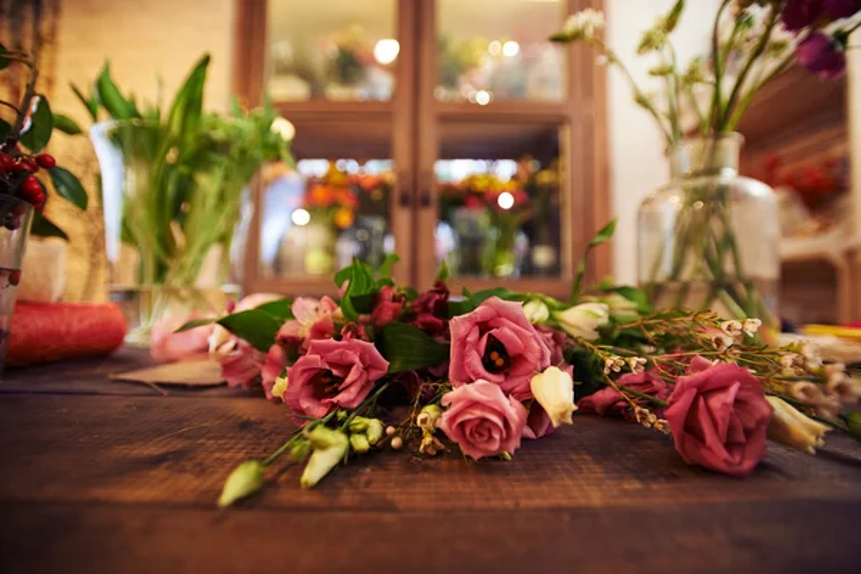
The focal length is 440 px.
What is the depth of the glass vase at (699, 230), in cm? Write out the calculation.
Edges: (721, 136), (721, 314)
True size ~ 25.3 cm
Size in pixels = 314 - 136 = 178 px
Depth = focal length * true size / size in pixels = 440 * 25.3 / 178 = 62.5 cm
